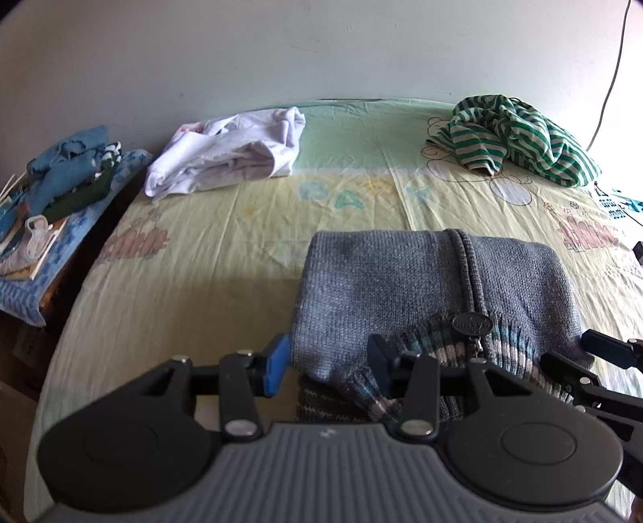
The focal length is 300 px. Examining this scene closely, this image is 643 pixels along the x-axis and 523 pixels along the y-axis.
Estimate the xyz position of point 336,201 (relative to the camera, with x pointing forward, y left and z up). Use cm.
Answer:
(35.5, -0.6, 8.0)

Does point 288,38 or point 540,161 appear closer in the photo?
point 540,161

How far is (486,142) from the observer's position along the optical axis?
38.2cm

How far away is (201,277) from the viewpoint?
0.950 ft

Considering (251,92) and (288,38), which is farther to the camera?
(251,92)

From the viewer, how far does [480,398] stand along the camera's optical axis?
0.066m

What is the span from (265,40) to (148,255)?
1.533ft

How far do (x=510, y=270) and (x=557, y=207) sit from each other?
0.800 feet

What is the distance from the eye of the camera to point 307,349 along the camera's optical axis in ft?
0.582

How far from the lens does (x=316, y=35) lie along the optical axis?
0.454 meters

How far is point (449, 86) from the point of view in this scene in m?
0.522

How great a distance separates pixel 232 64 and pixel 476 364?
2.169ft

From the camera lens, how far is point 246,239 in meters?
0.321

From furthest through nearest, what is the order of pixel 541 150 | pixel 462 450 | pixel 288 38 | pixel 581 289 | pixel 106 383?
1. pixel 288 38
2. pixel 541 150
3. pixel 581 289
4. pixel 106 383
5. pixel 462 450

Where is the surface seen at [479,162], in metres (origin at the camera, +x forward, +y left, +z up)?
(0.369, -0.210, 0.149)

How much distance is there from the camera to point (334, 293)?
0.663ft

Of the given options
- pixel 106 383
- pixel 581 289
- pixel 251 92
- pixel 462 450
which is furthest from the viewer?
pixel 251 92

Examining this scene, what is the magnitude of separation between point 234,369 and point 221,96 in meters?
0.654

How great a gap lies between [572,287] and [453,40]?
51.7 centimetres

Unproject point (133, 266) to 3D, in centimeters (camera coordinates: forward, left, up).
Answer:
(30.5, 23.8, 0.2)

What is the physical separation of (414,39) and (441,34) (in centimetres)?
5.9

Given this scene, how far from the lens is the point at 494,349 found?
169 mm

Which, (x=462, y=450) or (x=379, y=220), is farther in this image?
(x=379, y=220)
